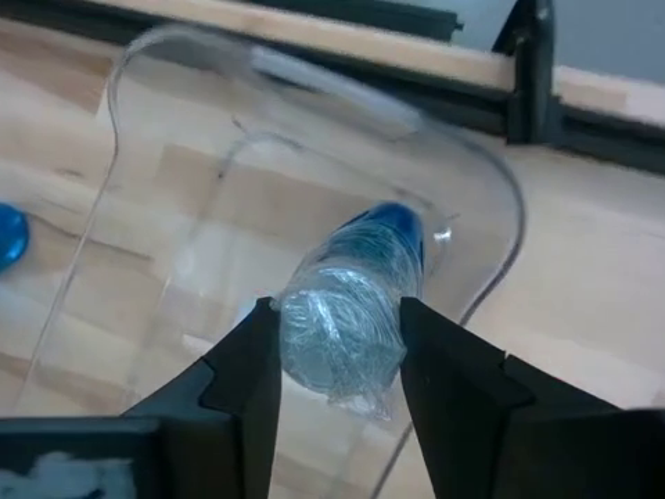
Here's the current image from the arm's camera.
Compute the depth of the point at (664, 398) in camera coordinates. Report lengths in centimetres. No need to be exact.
The point at (664, 398) sits about 24 centimetres away.
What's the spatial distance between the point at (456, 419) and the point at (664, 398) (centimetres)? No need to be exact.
Somewhere around 23 centimetres.
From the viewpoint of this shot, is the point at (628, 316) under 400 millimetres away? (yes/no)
Yes.
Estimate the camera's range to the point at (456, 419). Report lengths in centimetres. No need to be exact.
Somewhere near 8 centimetres.
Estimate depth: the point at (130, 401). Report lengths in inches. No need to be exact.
About 12 inches from the camera.
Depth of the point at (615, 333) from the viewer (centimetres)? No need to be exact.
That's 25 centimetres.
